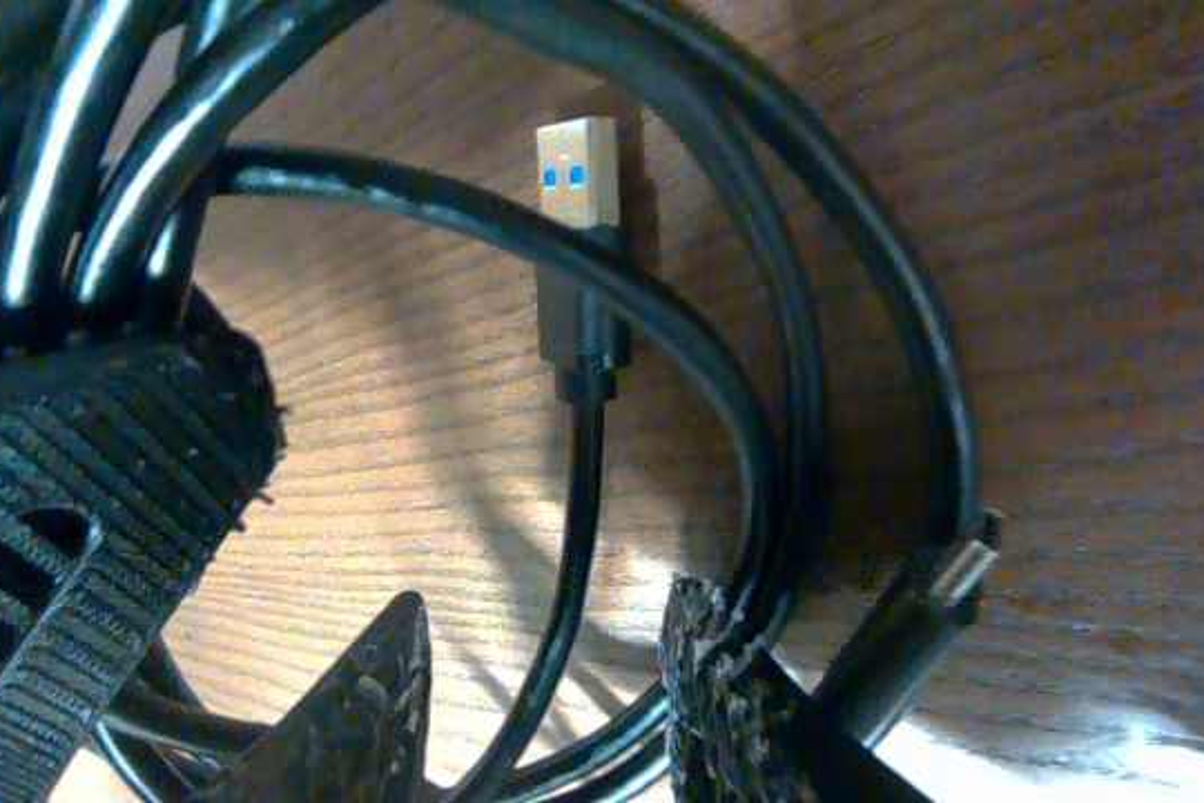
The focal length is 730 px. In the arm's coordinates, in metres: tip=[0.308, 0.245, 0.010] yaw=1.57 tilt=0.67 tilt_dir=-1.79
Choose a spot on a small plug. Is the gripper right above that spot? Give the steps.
Small plug: pixel (962, 567)
Going straight down, the gripper lands at: (589, 615)
Offset right in the picture ≈ 0.045 m
Offset up in the picture ≈ 0.027 m
Picture right, in the arm's axes = (cos(yaw), sin(yaw)) = (cos(1.57), sin(1.57)) = (0.001, 1.000)
Picture up, in the arm's axes = (-sin(yaw), cos(yaw)) = (-1.000, 0.001)
Move = offset right × picture right + offset up × picture up = 0.045 × (0.001, 1.000) + 0.027 × (-1.000, 0.001) = (-0.027, 0.045) m
Goal = tip + move = (0.308, 0.245) + (-0.027, 0.045) = (0.281, 0.290) m
Length of the move = √((-0.027)² + 0.045²) = 0.052 m
Lined up (within 0.02 m)? 0.052 ≥ 0.02, so no
